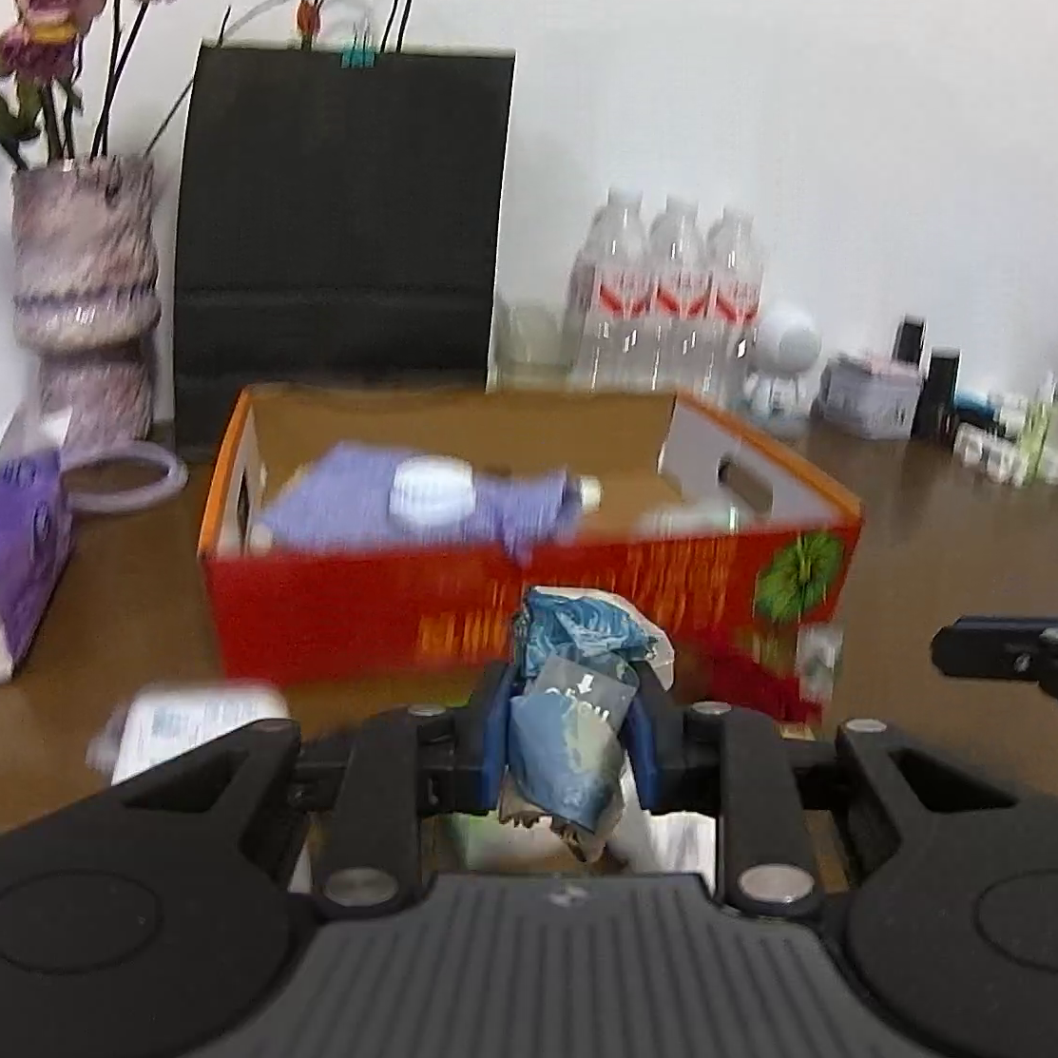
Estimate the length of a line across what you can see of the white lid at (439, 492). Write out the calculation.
Real size ≈ 3.9 cm
Endpoints: (392, 492), (474, 492)
Size in the image = 474 - 392 = 82 px
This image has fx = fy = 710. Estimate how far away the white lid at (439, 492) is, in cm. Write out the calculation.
Distance from the camera = focal length · real size / size in the image = 710 · 3.9 / 82 = 33.8 cm
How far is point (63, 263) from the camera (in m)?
0.411
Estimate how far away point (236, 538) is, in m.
0.325
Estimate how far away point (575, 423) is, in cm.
53.7
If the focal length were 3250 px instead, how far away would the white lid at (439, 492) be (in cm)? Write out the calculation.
Distance from the camera = focal length · real size / size in the image = 3250 · 3.9 / 82 = 154.6 cm
